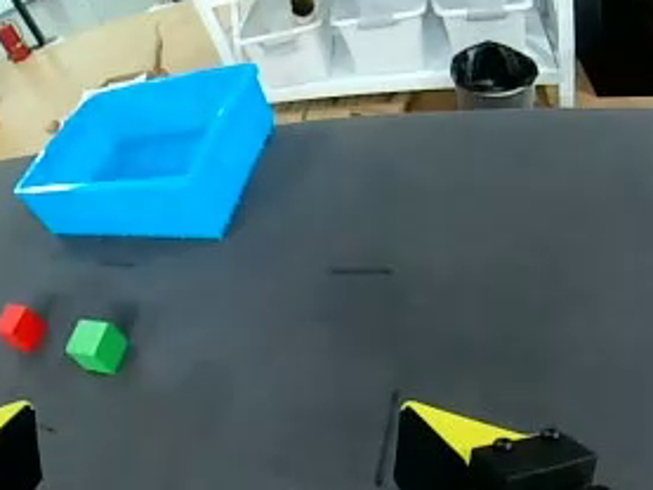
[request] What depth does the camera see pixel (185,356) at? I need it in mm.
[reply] 338 mm.
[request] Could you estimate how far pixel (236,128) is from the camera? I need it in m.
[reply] 0.420 m.
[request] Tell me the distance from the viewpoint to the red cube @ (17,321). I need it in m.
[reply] 0.365 m.
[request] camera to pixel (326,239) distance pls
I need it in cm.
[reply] 37.9 cm.
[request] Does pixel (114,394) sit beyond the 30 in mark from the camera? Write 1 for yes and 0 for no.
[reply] 0
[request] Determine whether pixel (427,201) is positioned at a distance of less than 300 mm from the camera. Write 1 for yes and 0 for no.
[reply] 0
